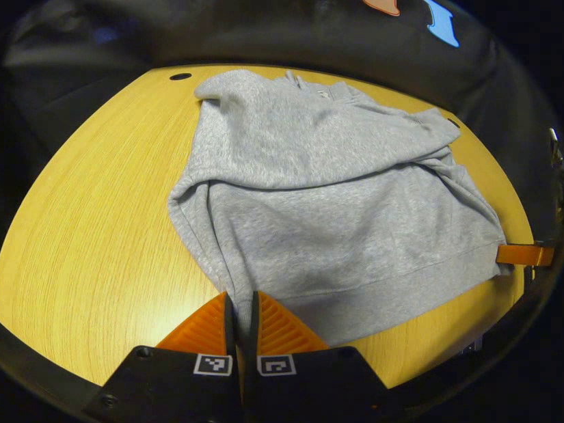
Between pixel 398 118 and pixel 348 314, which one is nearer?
pixel 348 314

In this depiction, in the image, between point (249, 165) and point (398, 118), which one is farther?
point (398, 118)

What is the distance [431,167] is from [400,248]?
178 millimetres

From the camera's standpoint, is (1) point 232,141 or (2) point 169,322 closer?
(2) point 169,322

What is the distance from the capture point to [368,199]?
21.4 centimetres

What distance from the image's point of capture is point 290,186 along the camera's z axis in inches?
8.07

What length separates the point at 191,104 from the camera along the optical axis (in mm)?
298

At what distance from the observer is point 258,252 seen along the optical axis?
0.537 ft

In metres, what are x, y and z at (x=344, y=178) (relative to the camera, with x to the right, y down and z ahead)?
(0.066, -0.038, 0.219)

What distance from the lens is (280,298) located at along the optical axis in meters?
0.147

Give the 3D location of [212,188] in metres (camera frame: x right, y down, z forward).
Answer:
(-0.061, -0.024, 0.187)

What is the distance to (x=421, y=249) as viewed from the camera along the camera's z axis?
189 mm

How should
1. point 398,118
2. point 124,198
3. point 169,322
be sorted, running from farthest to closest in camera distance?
1. point 398,118
2. point 124,198
3. point 169,322

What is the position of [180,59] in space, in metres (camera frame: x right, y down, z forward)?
(-0.228, -0.426, 0.369)

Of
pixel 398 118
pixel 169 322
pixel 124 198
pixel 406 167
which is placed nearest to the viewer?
pixel 169 322

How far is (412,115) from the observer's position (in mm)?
343

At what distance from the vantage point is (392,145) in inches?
9.92

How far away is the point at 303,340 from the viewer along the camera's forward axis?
90mm

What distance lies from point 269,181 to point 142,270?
145 millimetres

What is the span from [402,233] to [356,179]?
81 millimetres

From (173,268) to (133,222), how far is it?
67 mm

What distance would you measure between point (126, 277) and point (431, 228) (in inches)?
12.08

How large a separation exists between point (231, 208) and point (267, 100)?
15.1 cm
